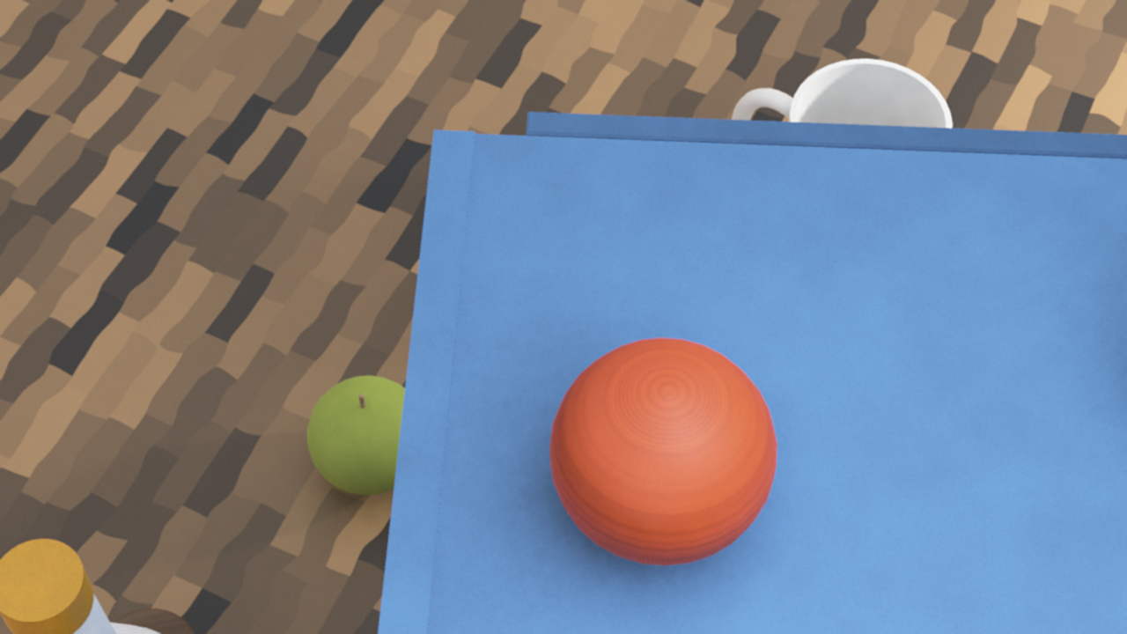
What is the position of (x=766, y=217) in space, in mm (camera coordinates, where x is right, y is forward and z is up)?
(59, 551, 29)

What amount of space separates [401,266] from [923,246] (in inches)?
21.69

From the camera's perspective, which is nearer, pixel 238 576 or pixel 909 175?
pixel 909 175

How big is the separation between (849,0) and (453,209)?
26.78 inches

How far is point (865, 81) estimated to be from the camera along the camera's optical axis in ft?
3.318

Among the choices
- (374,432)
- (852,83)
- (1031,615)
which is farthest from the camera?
(852,83)

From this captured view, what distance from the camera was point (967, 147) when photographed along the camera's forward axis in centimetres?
76.1

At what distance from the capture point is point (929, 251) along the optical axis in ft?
1.785

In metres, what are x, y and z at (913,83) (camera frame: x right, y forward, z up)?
(0.185, 0.998, 0.123)

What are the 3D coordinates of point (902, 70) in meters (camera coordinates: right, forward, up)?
(0.179, 0.997, 0.130)

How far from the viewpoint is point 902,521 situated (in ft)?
1.623

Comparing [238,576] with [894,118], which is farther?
[894,118]

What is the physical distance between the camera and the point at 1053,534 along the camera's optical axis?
1.616 feet

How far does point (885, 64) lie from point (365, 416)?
0.330 m

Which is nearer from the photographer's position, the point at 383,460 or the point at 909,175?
the point at 909,175

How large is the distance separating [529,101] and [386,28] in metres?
0.106

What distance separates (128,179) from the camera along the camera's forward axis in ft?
3.592

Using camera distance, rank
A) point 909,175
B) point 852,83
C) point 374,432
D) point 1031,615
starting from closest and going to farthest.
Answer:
point 1031,615 < point 909,175 < point 374,432 < point 852,83

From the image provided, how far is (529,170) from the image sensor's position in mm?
560

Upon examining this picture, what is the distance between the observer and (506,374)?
52.0 centimetres

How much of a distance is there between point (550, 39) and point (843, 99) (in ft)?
0.707

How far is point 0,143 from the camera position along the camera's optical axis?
1.109 metres

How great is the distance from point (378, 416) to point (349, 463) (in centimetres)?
2.7
